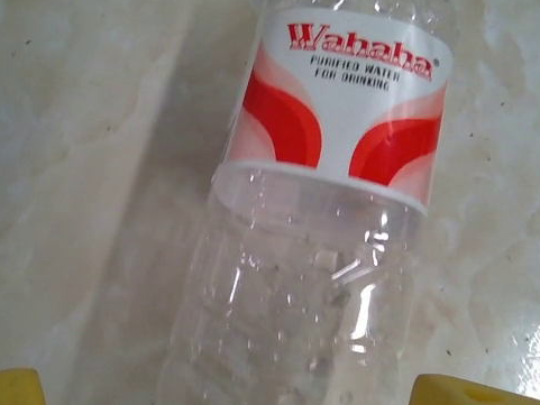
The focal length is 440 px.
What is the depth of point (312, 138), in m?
0.110
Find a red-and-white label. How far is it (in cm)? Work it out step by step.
Position in the image: (349, 107)
Edge pixels: (247, 78), (440, 123)
Apparent size = √((440 − 247)² + (123 − 78)²) = 198 px
Actual size ≈ 5.3 cm
Distance from the camera = focal length × actual size / apparent size = 440 × 5.3 / 198 = 11.8 cm
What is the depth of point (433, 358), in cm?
15.6
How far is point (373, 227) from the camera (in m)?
0.115
